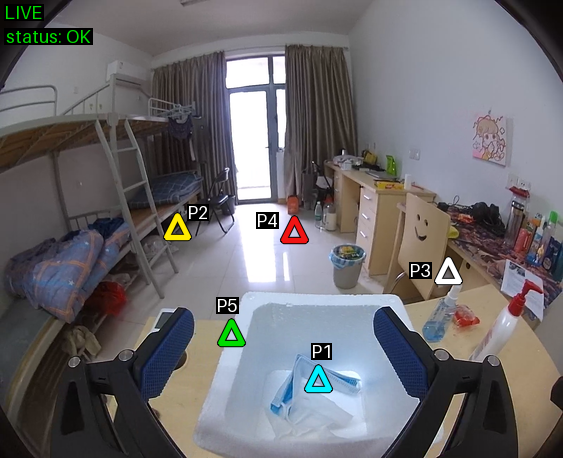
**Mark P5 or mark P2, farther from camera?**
Mark P2

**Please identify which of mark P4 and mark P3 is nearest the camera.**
Mark P3

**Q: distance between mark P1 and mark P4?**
2.43 meters

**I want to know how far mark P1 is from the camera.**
0.25 meters

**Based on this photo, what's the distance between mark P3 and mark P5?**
0.97 meters

